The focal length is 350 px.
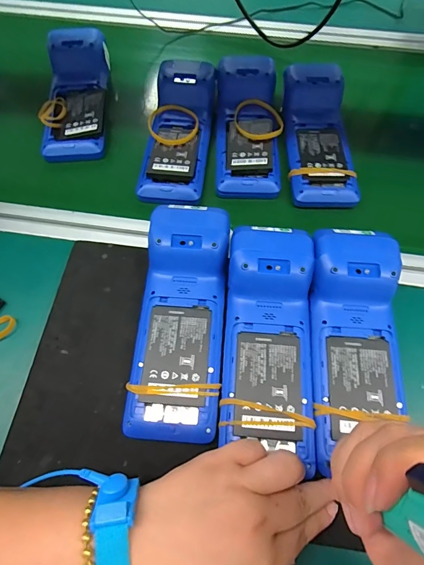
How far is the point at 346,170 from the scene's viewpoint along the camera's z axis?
433 millimetres

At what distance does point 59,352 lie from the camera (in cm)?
34.3

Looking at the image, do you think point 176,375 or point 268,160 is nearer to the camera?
point 176,375

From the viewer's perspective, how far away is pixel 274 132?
0.454 m

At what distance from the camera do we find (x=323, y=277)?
1.082ft

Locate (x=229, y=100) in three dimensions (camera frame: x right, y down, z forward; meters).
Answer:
(0.024, -0.256, 0.487)

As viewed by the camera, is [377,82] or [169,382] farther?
[377,82]

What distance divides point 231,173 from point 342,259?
18.8 centimetres

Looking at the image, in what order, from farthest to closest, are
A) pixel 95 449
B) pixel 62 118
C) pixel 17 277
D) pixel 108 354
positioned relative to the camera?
pixel 62 118
pixel 17 277
pixel 108 354
pixel 95 449

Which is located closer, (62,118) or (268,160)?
(268,160)

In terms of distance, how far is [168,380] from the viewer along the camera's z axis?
0.310 meters

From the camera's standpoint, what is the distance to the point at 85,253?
391mm

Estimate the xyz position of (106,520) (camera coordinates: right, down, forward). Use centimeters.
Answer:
(-6.4, 14.4, 20.9)

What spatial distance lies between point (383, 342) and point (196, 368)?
0.576ft

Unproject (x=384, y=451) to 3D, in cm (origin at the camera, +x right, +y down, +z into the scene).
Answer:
(7.7, 7.6, 15.6)

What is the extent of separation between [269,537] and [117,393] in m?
0.170

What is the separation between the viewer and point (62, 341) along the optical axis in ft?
1.142

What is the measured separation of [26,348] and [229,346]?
0.665 feet

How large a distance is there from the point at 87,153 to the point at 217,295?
0.269 meters

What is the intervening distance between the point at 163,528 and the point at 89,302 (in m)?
0.224

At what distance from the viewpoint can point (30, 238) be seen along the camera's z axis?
0.409 meters

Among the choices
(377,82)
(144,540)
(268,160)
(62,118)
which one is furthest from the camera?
(377,82)

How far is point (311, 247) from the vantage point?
33.6 centimetres
